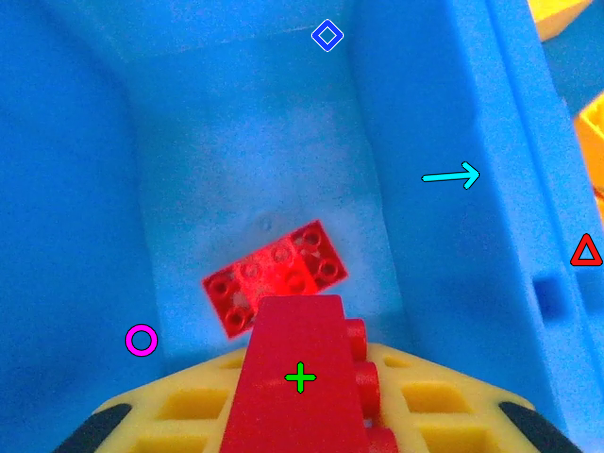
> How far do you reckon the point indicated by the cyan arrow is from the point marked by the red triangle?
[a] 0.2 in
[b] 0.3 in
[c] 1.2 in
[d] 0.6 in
c
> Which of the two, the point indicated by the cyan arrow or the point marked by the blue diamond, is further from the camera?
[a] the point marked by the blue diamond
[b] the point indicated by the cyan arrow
a
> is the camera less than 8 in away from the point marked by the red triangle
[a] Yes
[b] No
a
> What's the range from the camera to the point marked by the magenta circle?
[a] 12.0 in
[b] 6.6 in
b
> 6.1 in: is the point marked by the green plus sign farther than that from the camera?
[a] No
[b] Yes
a
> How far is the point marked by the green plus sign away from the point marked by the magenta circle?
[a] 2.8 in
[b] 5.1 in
b
